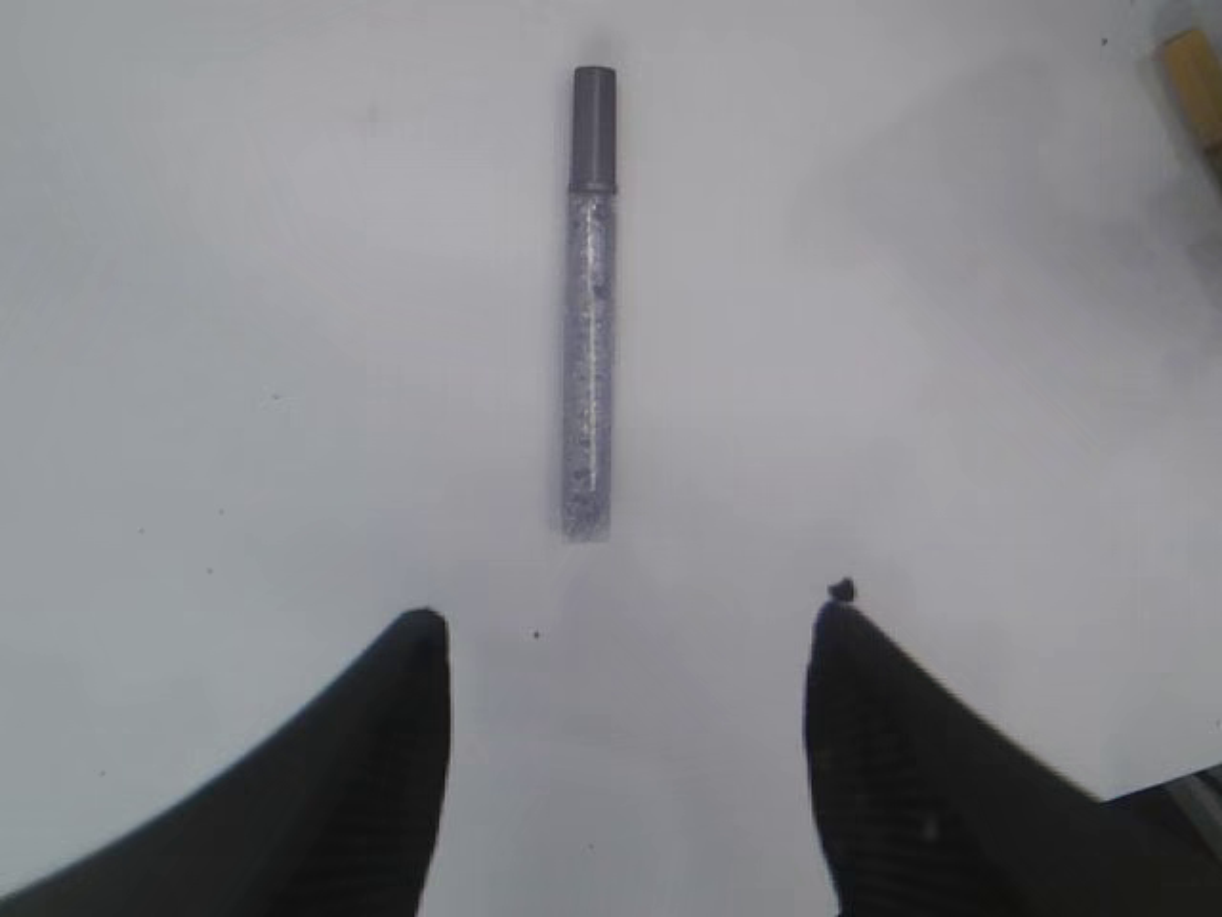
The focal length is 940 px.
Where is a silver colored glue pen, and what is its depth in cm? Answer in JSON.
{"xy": [592, 167], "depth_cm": 25.2}
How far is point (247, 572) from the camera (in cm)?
26.5
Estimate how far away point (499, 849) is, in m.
0.282
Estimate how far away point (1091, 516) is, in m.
0.292
